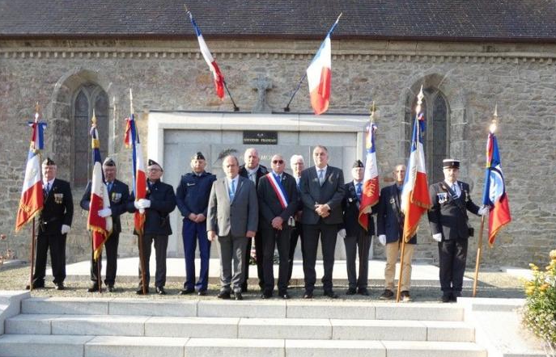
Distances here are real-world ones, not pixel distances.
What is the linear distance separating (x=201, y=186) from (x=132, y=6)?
9.05m

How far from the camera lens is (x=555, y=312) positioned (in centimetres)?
605

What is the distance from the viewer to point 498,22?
14540 mm

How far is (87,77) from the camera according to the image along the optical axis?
14264 millimetres

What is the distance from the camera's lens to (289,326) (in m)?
6.68

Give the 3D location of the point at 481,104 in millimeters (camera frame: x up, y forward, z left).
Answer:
(1849, 13859, -5073)

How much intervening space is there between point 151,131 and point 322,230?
6.31 meters

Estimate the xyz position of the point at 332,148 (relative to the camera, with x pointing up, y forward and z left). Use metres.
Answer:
(0.69, 12.55, -1.23)

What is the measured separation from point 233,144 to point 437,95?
571cm

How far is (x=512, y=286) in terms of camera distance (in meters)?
9.47

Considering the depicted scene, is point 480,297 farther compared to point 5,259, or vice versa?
point 5,259

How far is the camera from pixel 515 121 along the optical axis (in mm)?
13809

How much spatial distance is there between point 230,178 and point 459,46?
8.68 meters

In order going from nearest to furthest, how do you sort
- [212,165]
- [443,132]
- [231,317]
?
[231,317]
[212,165]
[443,132]

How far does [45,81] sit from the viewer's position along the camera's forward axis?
14041 mm

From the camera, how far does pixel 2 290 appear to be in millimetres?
8059

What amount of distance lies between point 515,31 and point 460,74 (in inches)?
71.6

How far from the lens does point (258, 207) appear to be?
7.68 metres

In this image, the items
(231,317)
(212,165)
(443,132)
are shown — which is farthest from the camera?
(443,132)

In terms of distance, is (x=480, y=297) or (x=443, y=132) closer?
(x=480, y=297)

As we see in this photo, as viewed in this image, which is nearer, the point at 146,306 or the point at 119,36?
the point at 146,306

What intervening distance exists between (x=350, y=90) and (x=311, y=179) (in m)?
6.48

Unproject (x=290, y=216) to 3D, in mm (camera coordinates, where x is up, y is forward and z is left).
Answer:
(-519, 7663, -179)
